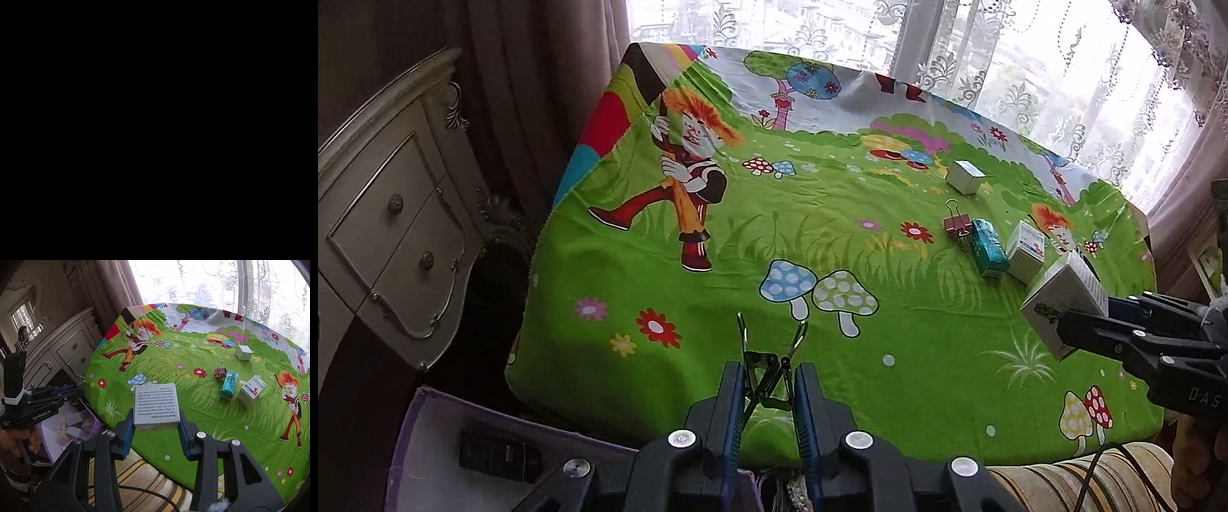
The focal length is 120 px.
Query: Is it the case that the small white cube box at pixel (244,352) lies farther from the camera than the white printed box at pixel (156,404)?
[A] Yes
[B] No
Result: [A]
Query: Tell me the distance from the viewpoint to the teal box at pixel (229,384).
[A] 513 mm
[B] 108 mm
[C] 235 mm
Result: [C]
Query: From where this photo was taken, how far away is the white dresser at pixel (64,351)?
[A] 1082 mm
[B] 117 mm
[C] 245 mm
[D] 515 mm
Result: [D]
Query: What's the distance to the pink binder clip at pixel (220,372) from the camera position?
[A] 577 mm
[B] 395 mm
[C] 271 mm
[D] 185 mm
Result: [C]
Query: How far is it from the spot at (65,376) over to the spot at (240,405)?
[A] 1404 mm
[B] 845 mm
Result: [B]
